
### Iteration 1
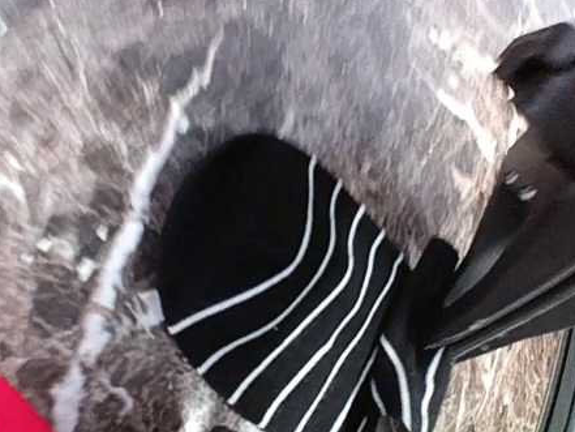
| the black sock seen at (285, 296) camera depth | 130 millimeters |
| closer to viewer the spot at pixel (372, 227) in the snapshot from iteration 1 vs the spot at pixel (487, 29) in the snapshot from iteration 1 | The spot at pixel (372, 227) in the snapshot from iteration 1 |

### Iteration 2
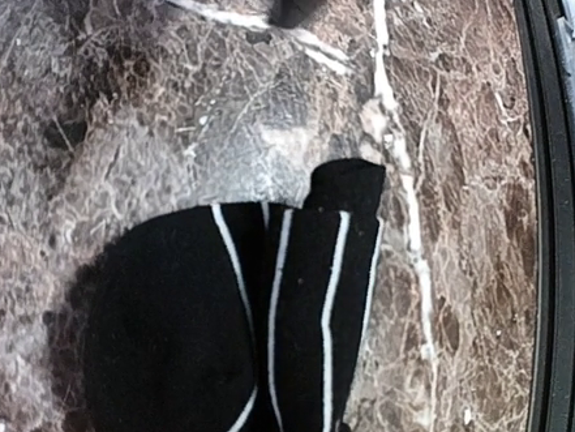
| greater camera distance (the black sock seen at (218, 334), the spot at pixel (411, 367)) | The spot at pixel (411, 367) |

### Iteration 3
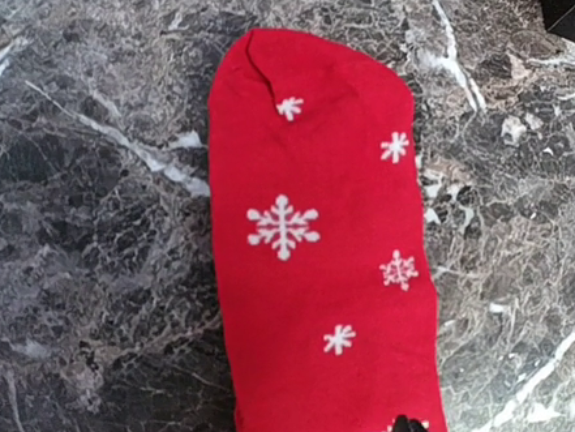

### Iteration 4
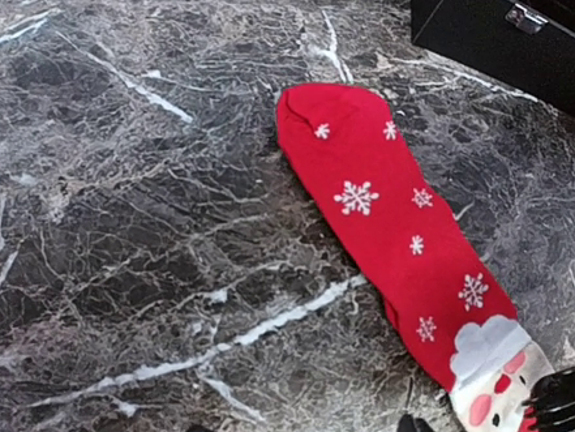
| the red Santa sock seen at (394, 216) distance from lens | 251 millimeters |
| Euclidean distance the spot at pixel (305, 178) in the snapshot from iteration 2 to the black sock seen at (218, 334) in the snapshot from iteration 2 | 51 millimeters |

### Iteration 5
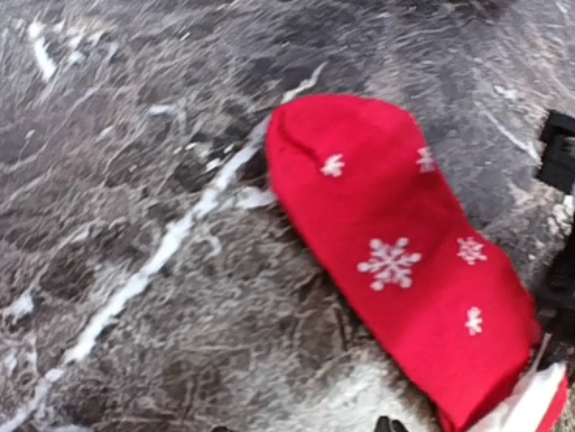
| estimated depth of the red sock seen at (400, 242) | 173 millimeters |
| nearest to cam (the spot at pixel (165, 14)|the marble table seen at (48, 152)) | The marble table seen at (48, 152) |

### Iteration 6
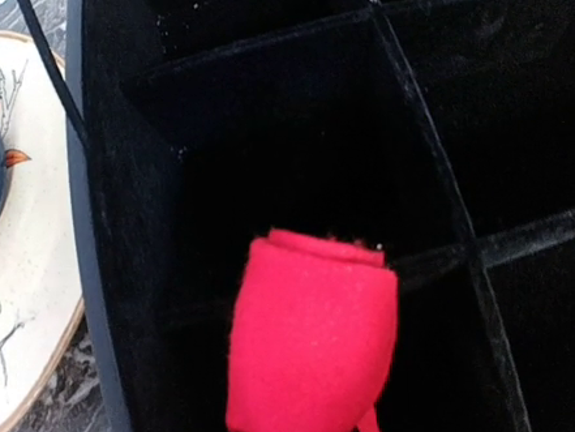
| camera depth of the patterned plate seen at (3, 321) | 161 millimeters |
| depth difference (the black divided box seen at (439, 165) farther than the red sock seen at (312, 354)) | 33 millimeters |
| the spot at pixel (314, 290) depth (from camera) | 76 millimeters |
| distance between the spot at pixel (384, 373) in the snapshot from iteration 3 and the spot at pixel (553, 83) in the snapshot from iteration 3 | 170 millimeters |
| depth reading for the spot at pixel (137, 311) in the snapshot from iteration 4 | 205 millimeters |
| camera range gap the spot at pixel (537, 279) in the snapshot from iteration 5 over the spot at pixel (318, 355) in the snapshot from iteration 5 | 47 millimeters |
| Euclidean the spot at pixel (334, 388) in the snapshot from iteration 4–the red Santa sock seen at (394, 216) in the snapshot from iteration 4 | 101 millimeters |
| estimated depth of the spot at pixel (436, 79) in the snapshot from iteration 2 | 160 millimeters |
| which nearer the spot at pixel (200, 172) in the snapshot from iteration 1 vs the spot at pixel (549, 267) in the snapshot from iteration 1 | The spot at pixel (549, 267) in the snapshot from iteration 1 |
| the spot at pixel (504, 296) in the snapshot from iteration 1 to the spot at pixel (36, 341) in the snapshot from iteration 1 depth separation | 23 millimeters |
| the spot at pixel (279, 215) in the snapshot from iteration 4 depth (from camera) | 243 millimeters |
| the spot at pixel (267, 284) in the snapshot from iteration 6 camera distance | 80 millimeters |
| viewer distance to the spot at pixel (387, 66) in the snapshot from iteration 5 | 230 millimeters |
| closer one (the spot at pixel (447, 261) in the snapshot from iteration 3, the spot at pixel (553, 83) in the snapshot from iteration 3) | The spot at pixel (447, 261) in the snapshot from iteration 3 |
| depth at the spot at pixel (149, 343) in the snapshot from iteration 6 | 101 millimeters |
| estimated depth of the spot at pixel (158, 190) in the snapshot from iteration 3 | 161 millimeters |
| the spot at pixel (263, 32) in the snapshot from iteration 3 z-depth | 155 millimeters |
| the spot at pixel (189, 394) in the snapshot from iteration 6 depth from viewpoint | 111 millimeters |
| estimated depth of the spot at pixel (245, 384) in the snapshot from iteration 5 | 142 millimeters |
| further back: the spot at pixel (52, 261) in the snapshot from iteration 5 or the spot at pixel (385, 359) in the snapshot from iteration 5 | The spot at pixel (385, 359) in the snapshot from iteration 5 |
